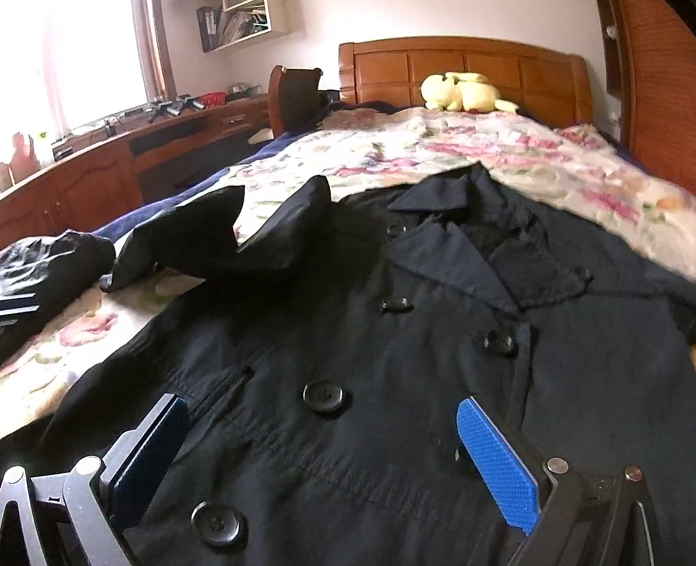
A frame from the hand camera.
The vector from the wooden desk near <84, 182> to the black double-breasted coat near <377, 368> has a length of 1202 mm.
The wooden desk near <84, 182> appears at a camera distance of 809 mm.
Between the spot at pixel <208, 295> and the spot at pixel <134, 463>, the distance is 251 mm.
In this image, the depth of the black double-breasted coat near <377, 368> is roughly 224 mm.
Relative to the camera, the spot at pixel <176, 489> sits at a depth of 140 mm.
